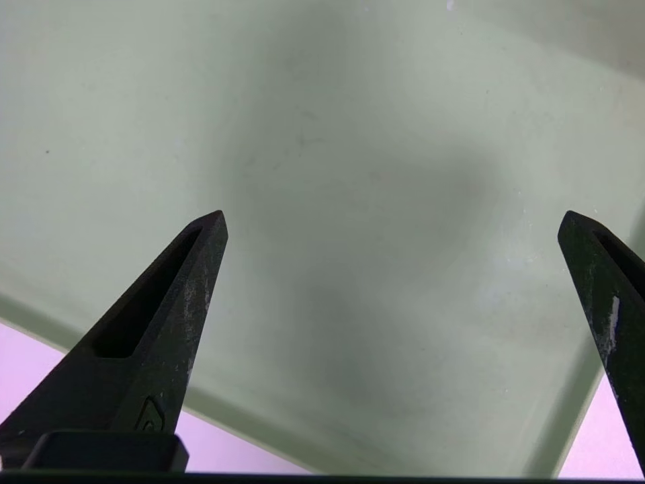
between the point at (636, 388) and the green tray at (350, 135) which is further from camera That would be the green tray at (350, 135).
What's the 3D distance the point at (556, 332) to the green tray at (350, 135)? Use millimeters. I'd say 134 mm.
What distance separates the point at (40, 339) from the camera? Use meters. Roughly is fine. Estimated at 0.23 m.
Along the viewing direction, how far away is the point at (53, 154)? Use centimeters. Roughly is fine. It's 24 cm away.
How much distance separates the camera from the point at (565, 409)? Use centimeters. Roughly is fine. Estimated at 19 cm.
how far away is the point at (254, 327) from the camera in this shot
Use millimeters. The depth is 218 mm.
